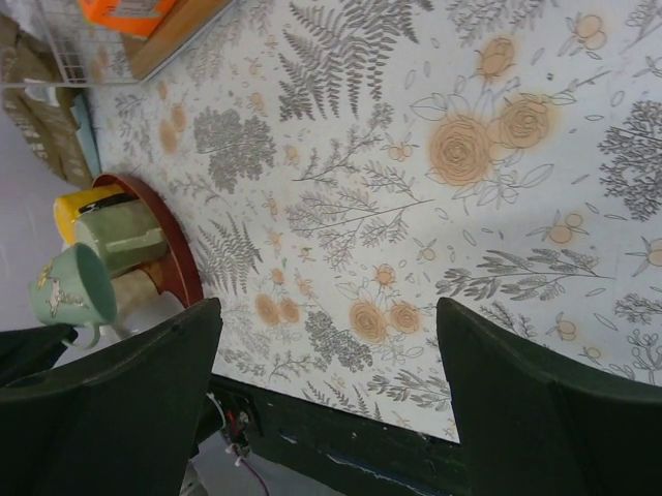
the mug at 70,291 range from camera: 398 mm.
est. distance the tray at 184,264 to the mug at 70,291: 147 mm.
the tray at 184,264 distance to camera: 527 mm.
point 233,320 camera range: 527 mm.
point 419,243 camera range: 299 mm.
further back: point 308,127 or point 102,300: Point 102,300.
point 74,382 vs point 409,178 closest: Point 74,382.
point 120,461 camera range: 78 mm.
